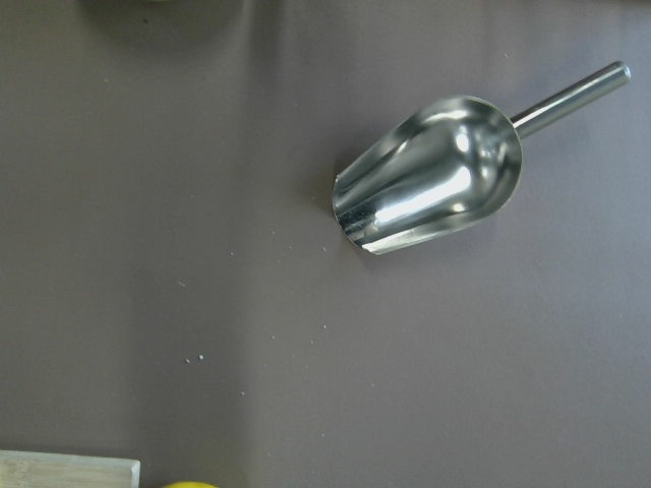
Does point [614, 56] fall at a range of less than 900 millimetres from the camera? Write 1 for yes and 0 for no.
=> 1
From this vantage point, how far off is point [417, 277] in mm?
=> 391 millimetres
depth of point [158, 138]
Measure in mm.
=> 380 millimetres
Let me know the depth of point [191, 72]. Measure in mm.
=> 384 millimetres
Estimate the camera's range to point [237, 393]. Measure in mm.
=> 379 millimetres
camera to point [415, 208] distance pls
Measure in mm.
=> 369 millimetres
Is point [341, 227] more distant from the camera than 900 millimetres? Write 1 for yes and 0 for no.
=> 0
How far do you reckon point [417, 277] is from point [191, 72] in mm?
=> 250 millimetres
